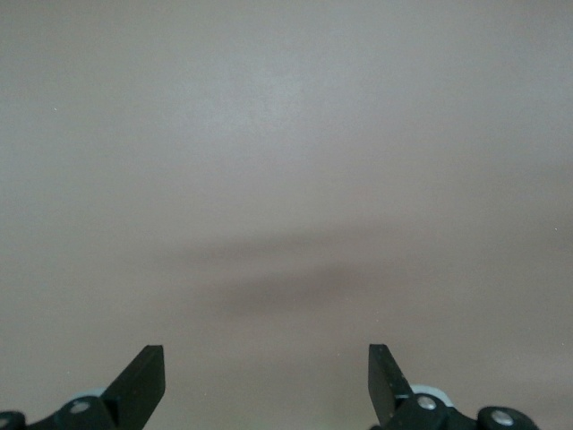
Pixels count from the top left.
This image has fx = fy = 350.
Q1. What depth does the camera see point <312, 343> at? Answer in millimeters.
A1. 608 mm.

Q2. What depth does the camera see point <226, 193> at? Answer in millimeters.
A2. 552 mm.

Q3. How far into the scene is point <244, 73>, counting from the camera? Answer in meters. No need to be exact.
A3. 0.52 m.

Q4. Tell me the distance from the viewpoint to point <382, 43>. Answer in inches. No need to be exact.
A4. 20 in.

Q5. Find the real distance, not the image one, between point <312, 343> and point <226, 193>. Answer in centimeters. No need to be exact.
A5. 30 cm.

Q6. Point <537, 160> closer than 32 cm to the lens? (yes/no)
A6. No.

